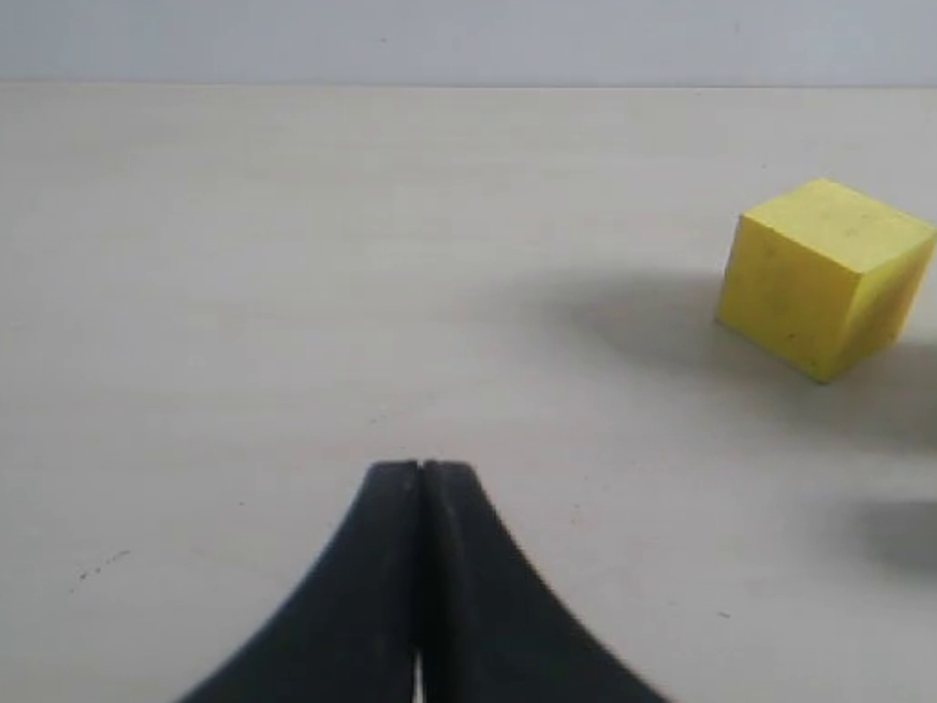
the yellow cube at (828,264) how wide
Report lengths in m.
0.083 meters.
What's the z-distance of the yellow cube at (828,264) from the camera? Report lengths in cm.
37.4 centimeters.
